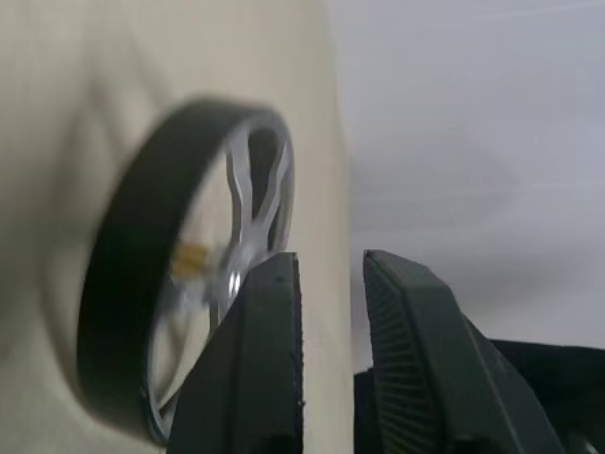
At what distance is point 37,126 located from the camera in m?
0.112

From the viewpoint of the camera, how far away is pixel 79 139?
0.418 ft

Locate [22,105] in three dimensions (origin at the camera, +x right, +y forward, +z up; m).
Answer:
(-0.058, 0.108, 0.025)

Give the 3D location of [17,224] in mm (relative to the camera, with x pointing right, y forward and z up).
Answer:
(-57, 104, 1)

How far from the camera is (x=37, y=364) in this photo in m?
0.106

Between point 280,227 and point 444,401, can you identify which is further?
point 280,227

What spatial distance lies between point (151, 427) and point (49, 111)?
0.072m

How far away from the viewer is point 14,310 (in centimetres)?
10.1

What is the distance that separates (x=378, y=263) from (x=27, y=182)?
73 millimetres

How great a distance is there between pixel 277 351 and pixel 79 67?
9.9cm

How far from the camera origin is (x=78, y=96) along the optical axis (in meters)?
0.129

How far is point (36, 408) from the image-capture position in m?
0.104

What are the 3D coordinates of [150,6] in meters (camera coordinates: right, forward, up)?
(-0.050, 0.174, 0.073)

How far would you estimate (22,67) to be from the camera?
0.356ft

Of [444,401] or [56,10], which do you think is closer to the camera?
[444,401]

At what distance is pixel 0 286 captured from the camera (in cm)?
9.8

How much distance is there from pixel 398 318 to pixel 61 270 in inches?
3.02

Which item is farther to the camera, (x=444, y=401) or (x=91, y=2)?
(x=91, y=2)

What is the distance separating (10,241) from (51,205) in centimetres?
1.5

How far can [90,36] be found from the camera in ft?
0.449

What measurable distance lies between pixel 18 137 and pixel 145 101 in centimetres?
6.2

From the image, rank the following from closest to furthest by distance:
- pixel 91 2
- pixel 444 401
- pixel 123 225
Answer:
pixel 444 401 < pixel 123 225 < pixel 91 2

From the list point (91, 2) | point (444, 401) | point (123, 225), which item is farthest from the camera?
point (91, 2)
